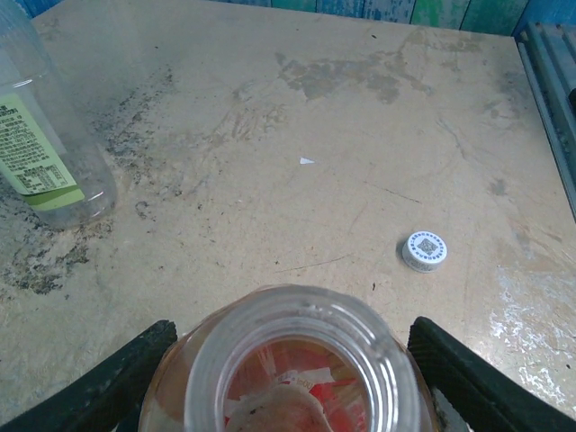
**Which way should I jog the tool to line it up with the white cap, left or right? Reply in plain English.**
Right, judging by the image.

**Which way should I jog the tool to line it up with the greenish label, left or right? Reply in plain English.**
Left, judging by the image.

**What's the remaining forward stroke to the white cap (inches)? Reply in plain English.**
Around 5.8 inches to go.

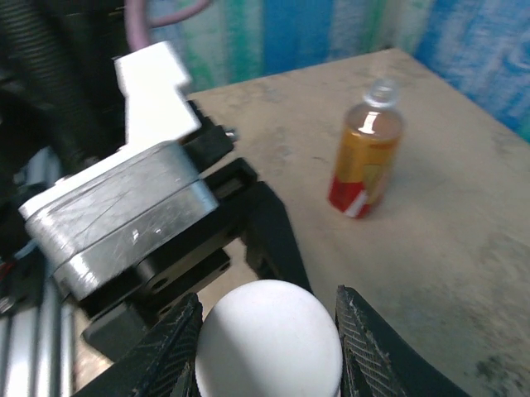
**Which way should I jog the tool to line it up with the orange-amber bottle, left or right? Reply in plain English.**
Right, judging by the image.

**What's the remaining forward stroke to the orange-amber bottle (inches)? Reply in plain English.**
Around 10.2 inches to go.

